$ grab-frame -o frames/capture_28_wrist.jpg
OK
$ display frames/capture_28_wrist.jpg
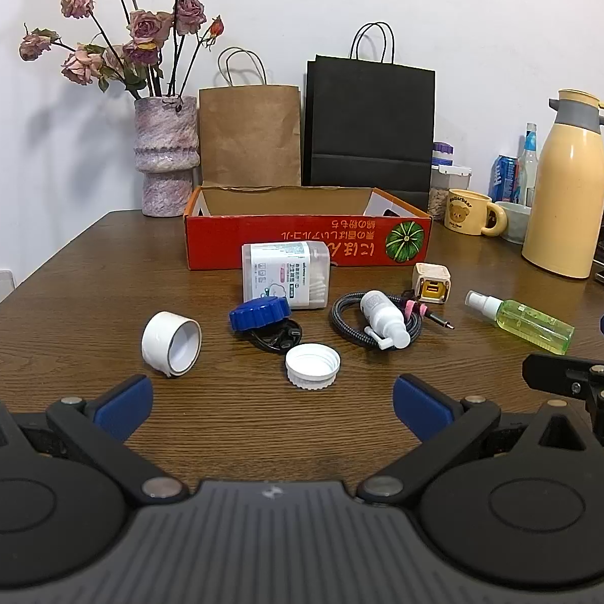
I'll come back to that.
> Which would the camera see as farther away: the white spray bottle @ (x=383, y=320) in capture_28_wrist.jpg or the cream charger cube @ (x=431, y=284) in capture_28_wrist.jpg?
The cream charger cube
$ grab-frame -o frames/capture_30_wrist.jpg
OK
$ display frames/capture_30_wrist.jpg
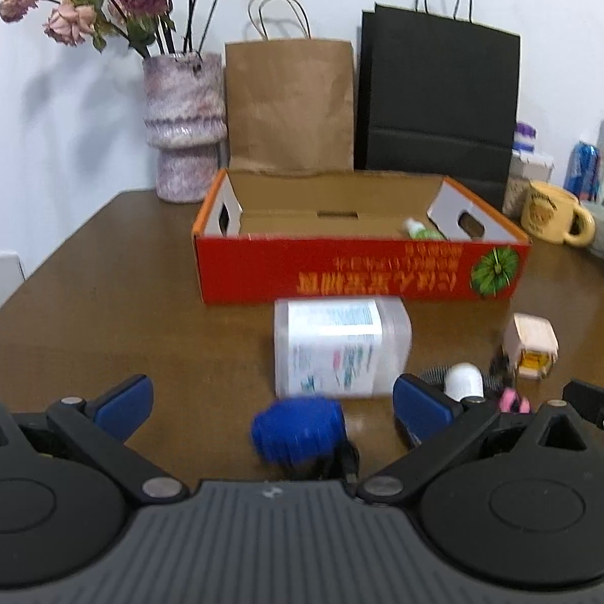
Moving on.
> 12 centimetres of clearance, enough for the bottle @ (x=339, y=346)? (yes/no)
Yes
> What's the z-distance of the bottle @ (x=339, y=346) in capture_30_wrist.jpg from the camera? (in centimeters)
22.1 centimetres
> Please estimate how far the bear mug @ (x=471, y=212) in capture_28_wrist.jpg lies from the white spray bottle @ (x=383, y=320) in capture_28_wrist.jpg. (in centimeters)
51.3 centimetres
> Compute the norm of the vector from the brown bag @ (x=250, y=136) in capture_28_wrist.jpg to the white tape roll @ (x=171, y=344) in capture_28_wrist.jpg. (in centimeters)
56.0 centimetres
